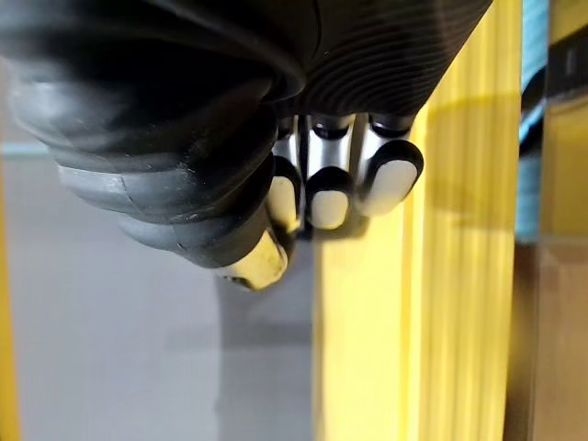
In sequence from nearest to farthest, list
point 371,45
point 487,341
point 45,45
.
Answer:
1. point 45,45
2. point 371,45
3. point 487,341

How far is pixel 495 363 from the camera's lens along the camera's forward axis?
4.20 inches

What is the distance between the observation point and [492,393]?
4.08 inches

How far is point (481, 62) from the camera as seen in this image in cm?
12.9

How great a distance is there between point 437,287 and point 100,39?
125mm

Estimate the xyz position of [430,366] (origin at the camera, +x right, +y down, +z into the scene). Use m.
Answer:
(0.058, 0.055, 0.115)

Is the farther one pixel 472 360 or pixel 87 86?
pixel 472 360

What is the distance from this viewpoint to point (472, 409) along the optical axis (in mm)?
106

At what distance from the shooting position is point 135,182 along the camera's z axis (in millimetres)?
51

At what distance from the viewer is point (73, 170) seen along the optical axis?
0.166 feet

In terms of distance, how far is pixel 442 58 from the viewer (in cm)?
7.2

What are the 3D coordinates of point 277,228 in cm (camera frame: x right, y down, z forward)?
(-0.4, -0.2, 11.7)

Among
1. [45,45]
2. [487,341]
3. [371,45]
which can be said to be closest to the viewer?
[45,45]

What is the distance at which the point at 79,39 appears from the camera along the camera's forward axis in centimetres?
3.4

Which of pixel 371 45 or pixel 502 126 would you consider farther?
pixel 502 126

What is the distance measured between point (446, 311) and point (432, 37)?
9.7 cm

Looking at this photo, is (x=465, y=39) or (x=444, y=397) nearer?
(x=465, y=39)

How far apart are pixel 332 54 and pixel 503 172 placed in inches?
4.51

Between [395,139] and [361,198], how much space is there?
1.07 inches

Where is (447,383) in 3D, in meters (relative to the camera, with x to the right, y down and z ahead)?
(0.065, 0.062, 0.114)

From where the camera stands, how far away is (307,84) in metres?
0.071

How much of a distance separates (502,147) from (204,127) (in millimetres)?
144

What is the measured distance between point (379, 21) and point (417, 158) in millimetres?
54
